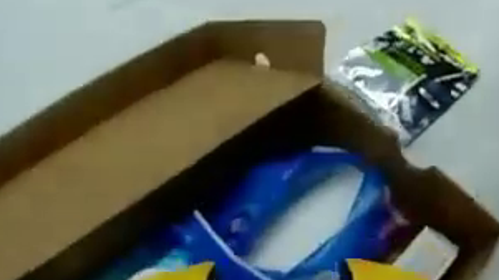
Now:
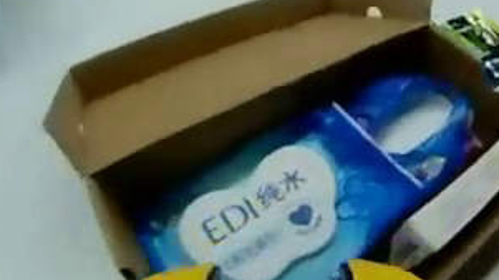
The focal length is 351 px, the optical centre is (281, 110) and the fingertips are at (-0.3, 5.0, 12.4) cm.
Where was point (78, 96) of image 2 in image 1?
out of view
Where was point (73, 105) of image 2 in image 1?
out of view
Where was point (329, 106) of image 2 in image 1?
[190, 217]
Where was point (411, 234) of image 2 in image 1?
out of view
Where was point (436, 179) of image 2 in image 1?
out of view
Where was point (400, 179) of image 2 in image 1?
out of view
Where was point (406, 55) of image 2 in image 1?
[300, 120]
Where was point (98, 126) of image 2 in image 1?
out of view
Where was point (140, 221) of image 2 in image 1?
out of view
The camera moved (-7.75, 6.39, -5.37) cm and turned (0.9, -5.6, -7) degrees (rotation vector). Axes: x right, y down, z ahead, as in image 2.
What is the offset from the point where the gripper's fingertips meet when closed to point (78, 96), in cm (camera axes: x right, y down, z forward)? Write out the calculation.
In image 1: out of view, so can't triangulate
Estimated depth ≈ 28.0 cm
Right of the camera ≈ -18.4 cm
Down from the camera ≈ -1.2 cm
From the fingertips = (right, down, depth) − fingertips = (-18.4, -1.2, 28.0) − (-0.3, 5.0, 12.4) = (-18.1, -6.2, 15.6) cm
Between the fingers? no
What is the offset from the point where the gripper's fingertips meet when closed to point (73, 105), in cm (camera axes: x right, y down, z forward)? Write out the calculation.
In image 1: out of view, so can't triangulate
Estimated depth ≈ 24.6 cm
Right of the camera ≈ -16.7 cm
Down from the camera ≈ -0.4 cm
From the fingertips = (right, down, depth) − fingertips = (-16.7, -0.4, 24.6) − (-0.3, 5.0, 12.4) = (-16.4, -5.4, 12.2) cm
Between the fingers? no
